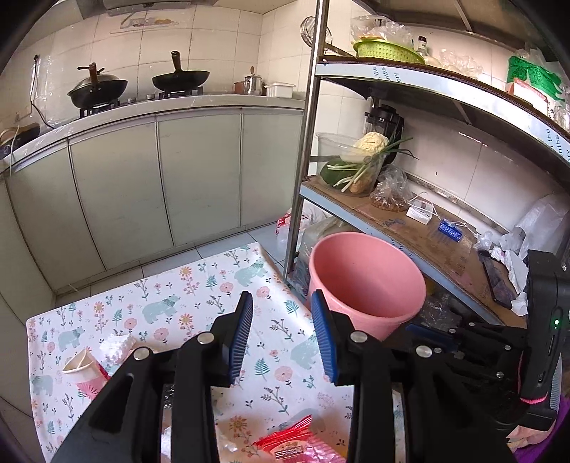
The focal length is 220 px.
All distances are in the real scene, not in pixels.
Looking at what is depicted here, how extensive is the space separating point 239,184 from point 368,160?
723 mm

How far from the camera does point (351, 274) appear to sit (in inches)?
19.35

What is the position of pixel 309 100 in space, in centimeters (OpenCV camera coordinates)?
(7.5, -41.1, 54.0)

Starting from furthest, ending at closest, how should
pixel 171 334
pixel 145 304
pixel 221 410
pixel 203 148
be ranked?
1. pixel 203 148
2. pixel 145 304
3. pixel 171 334
4. pixel 221 410

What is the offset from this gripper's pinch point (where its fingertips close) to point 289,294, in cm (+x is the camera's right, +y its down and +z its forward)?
(0.9, 4.7, 20.6)

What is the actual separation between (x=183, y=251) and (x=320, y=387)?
41.85 inches

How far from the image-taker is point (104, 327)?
23.4cm

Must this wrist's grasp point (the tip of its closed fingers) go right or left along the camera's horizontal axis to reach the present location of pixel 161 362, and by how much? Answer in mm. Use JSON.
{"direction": "left", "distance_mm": 48}

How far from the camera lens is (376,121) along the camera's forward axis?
0.62m

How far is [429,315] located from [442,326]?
102mm

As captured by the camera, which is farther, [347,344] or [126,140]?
[126,140]

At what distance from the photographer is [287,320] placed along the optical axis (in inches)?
12.07

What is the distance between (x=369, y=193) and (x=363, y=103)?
1.620ft

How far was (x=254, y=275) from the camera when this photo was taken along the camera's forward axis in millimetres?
370

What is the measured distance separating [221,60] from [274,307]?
1567mm

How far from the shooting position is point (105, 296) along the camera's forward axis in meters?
0.27

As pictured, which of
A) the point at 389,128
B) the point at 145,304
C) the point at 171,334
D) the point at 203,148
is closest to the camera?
the point at 171,334

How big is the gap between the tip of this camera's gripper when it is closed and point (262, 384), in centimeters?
16.8

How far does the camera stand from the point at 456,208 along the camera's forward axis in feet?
2.02

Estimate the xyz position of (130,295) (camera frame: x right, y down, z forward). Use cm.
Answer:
(-24.9, 8.6, 28.7)

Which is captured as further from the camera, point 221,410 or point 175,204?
point 175,204

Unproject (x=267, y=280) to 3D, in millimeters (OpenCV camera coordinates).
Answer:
(-26, 64, 359)

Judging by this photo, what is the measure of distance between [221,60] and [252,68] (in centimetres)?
26.0

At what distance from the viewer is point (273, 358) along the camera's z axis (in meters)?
0.26

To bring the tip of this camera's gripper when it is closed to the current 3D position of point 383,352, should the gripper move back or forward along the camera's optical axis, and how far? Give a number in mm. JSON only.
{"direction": "back", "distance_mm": 62}

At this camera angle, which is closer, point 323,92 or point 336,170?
point 336,170

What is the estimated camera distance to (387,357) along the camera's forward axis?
0.07m
